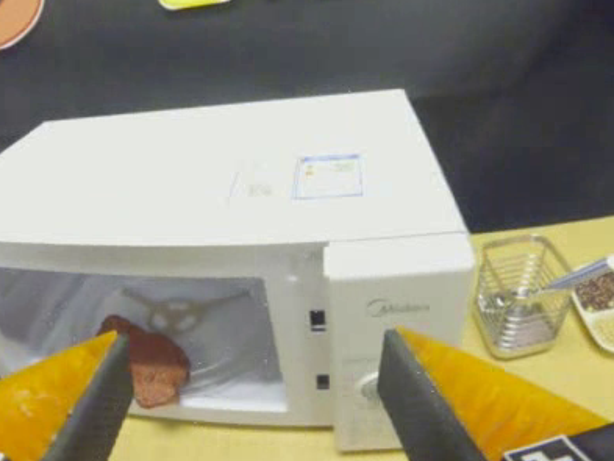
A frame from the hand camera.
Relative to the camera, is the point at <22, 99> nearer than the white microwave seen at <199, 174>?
nope
